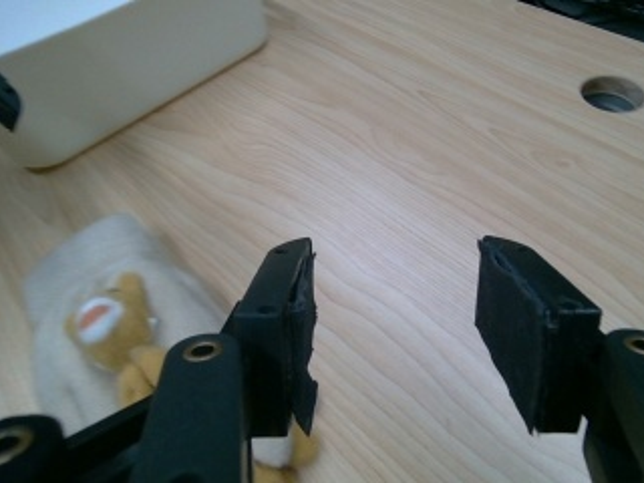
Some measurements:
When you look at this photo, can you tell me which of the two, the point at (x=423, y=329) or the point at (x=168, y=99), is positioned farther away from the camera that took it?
The point at (x=168, y=99)
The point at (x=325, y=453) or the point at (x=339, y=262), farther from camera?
The point at (x=339, y=262)
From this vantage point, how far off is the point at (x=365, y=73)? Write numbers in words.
Forty centimetres
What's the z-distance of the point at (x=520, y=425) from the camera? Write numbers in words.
Twenty-one centimetres
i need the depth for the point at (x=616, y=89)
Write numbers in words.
Thirty-five centimetres
